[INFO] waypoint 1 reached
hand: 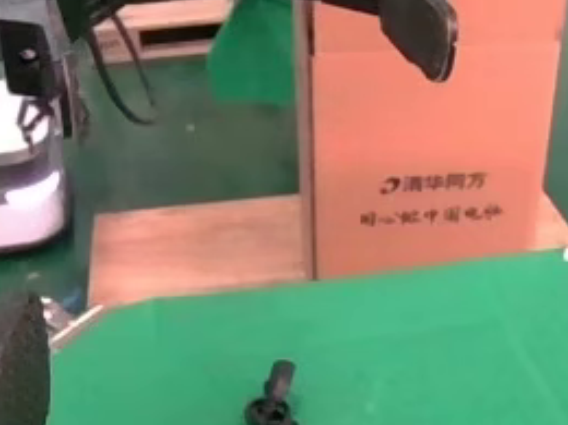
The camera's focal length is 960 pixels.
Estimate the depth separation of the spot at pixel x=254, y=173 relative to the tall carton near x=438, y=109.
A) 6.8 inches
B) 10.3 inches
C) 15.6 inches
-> C)
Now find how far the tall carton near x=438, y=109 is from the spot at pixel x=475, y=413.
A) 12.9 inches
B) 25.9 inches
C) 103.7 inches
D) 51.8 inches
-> A)
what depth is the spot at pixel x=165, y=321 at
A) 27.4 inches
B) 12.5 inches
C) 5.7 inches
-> A)
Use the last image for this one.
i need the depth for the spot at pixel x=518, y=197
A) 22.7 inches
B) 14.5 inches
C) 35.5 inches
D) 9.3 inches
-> C)
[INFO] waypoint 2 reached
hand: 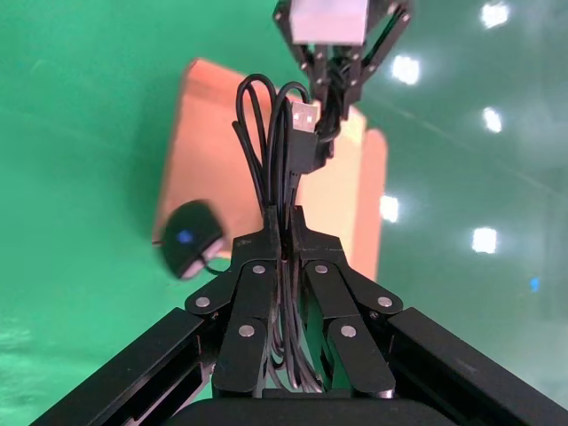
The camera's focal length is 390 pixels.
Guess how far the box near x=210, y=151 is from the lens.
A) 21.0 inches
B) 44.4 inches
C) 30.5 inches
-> A)
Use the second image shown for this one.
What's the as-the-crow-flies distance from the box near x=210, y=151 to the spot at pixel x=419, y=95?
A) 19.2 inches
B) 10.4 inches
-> A)
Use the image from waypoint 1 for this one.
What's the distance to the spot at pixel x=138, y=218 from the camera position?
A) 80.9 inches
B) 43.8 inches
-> B)
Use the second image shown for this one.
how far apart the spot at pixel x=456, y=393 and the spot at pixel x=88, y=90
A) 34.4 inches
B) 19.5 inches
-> B)
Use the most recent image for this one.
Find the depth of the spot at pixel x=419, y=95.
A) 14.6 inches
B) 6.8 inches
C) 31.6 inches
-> C)
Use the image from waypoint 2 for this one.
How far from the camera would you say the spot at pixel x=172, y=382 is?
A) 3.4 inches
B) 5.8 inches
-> A)
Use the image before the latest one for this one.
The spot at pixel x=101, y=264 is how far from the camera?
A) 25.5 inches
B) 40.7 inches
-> B)
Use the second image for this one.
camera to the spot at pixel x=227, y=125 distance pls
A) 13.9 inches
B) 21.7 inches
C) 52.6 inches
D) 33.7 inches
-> B)
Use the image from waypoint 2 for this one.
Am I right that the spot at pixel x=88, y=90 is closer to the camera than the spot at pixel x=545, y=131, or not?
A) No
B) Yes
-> B)
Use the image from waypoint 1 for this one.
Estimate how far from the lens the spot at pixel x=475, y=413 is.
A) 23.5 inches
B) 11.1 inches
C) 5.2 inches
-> A)
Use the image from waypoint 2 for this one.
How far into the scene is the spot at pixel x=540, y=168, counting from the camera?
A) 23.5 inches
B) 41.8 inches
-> B)
